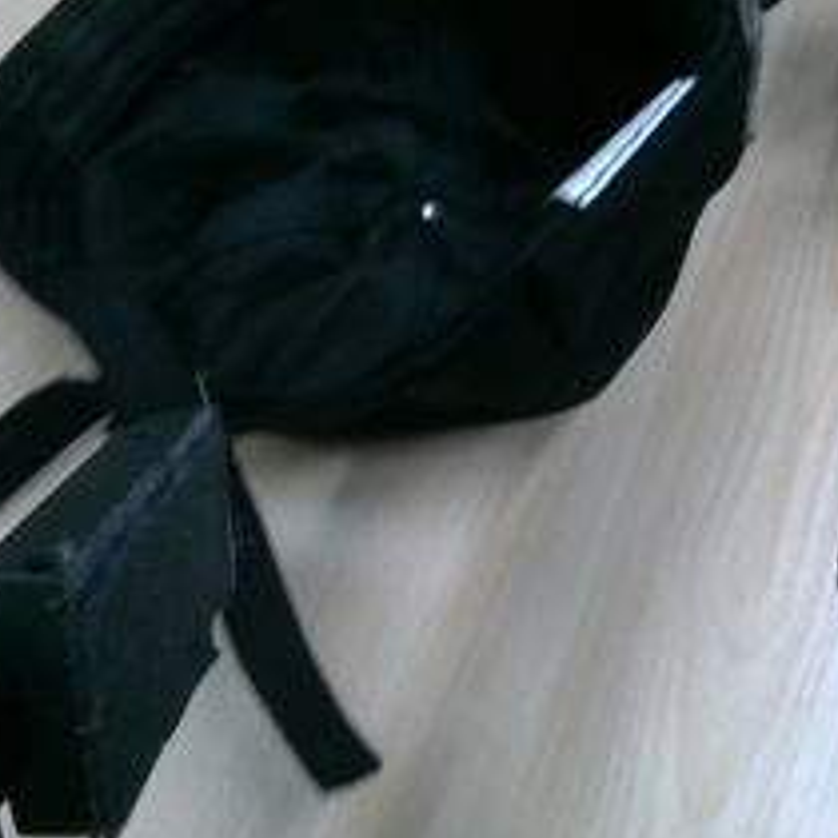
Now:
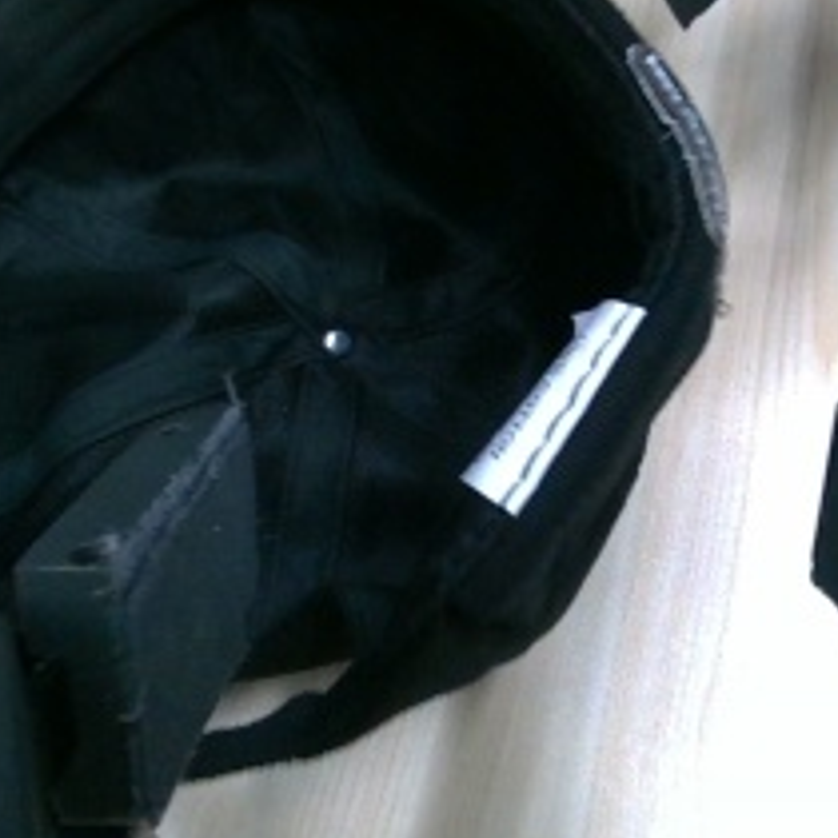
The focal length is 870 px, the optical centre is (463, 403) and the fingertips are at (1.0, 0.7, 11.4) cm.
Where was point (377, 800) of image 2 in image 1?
[419, 549]
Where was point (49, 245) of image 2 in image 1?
[203, 121]
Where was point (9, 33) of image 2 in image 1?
out of view
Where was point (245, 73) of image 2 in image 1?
[385, 7]
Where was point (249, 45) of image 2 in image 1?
out of view
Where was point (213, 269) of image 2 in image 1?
[342, 135]
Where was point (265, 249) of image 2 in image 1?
[386, 129]
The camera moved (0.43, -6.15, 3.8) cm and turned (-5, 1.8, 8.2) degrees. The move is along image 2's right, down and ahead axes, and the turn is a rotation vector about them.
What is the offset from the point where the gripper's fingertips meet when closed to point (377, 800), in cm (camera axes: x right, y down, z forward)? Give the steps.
In image 1: (419, 549)
Lens distortion: small
Without the rotation = (419, 549) rotated by (5, -1.8, -8.2) degrees = (408, 479)
Parallax in y = 479 - 800 = -321 px
Pixels from centre = 479 - 403 = 76 px
Depth = (focal length * move down - pixels from centre * move ahead) / parallax = (870 * (-6.15) - 76 * 3.8) / (-321) = (-5350.5 - 288.8) / (-321) = -5639.3 / (-321) = 17.6 cm
Right of the camera = (x - centre x) * depth / focal length = (377 - 463) * 17.6 / 870 = -1.7 cm
Down from the camera = (y - centre y) * depth / focal length = (800 - 403) * 17.6 / 870 = 8.0 cm
Offset = (right, down, depth) - fingertips = (-1.7, 8.0, 17.6) - (1.0, 0.7, 11.4) = (-2.7, 7.3, 6.2) cm
Is that point where the fingertips would close? no
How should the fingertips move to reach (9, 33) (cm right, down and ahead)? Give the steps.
In image 1: out of view, so can't triangulate
Depth: about 18.0 cm
Right of the camera = (x - centre x) * depth / focal length = (9 - 463) * 18.0 / 870 = -9.4 cm
Down from the camera = (y - centre y) * depth / focal length = (33 - 403) * 18.0 / 870 = -7.7 cm
Offset = (right, down, depth) - fingertips = (-9.4, -7.7, 18.0) - (1.0, 0.7, 11.4) = (-10.4, -8.4, 6.6) cm
Is that point where the fingertips would close? no
